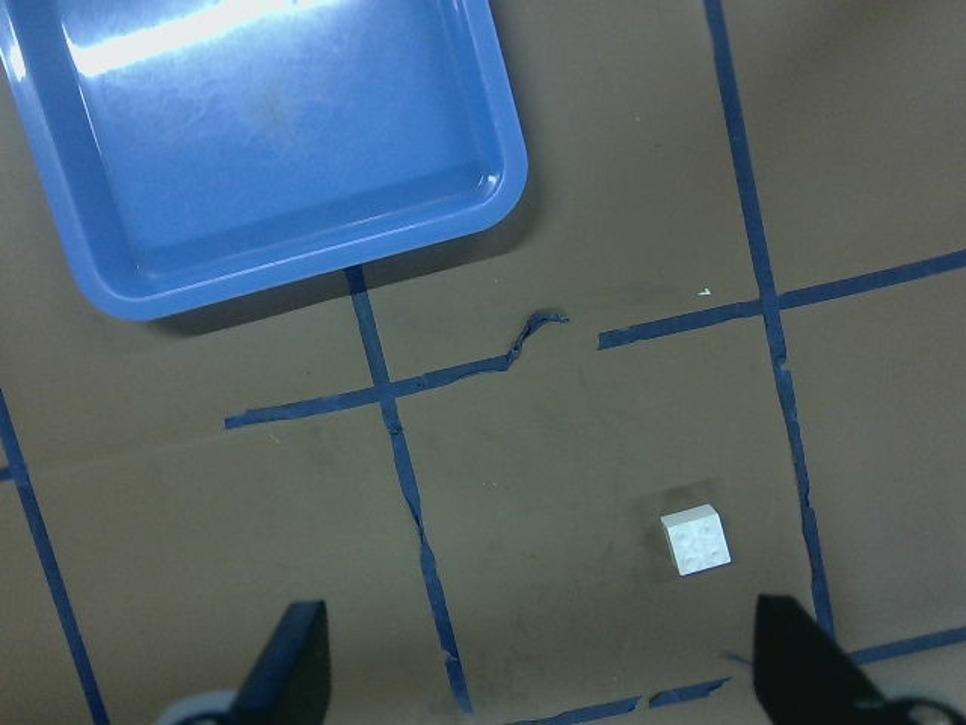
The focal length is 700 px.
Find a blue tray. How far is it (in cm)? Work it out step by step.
Pixel: (233, 147)
Edges: (36, 159), (526, 159)
Size in the image = 526 - 36 = 490 px
Actual size ≈ 27.1 cm
Distance = focal length · actual size / size in the image = 700 · 27.1 / 490 = 38.7 cm
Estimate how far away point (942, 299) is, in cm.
41.8
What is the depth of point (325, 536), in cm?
44.6
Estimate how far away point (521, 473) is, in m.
0.438
